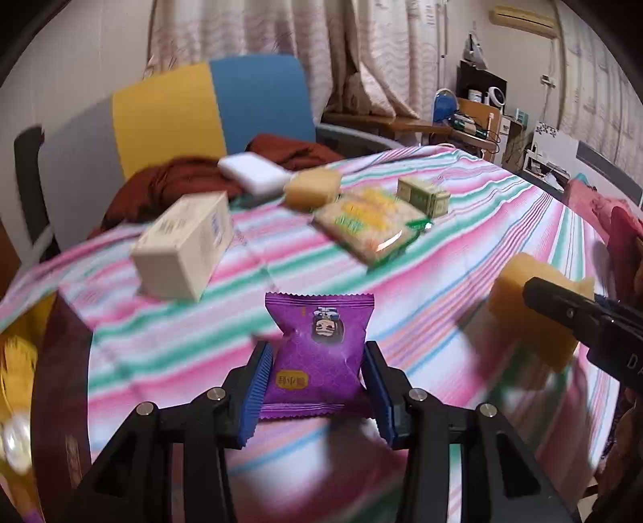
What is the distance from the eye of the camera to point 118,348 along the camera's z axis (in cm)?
14.2

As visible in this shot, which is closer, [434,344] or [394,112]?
[434,344]

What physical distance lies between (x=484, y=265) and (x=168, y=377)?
0.927 ft

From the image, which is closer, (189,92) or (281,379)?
(281,379)

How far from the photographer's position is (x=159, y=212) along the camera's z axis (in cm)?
28.2

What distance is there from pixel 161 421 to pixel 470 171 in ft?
2.034

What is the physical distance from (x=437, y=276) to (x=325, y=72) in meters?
1.173

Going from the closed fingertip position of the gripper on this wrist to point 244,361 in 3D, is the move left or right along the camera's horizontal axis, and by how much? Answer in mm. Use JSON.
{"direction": "left", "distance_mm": 43}

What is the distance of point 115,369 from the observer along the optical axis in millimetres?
129

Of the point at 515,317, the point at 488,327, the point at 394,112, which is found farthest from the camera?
the point at 394,112

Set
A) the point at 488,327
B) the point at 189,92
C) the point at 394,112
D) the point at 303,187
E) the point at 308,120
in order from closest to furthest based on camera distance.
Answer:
the point at 488,327
the point at 303,187
the point at 189,92
the point at 308,120
the point at 394,112

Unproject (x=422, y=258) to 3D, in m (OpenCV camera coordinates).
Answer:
(0.099, -0.021, 0.213)

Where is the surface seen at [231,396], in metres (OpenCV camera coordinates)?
(-0.029, 0.040, 0.075)

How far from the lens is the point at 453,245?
22.7cm

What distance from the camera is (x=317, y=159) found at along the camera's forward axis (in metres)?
0.386

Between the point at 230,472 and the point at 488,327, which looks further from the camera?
the point at 488,327

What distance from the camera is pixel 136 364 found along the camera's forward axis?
13.5cm

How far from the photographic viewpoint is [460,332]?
150 mm

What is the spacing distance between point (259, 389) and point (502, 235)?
31.9cm

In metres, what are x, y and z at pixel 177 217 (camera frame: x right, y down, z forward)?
(-0.117, -0.054, 0.180)

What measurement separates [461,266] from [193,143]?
85.0 cm

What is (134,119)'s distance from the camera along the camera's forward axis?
51.7 centimetres

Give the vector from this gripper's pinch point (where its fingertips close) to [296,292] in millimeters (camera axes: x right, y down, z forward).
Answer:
(-14, -26, 53)

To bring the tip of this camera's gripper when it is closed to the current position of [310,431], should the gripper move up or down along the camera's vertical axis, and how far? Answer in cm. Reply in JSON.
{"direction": "down", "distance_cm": 4.2}

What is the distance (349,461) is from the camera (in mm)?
96

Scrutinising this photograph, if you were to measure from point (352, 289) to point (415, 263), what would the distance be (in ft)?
0.231

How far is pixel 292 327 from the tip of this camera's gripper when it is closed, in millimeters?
27
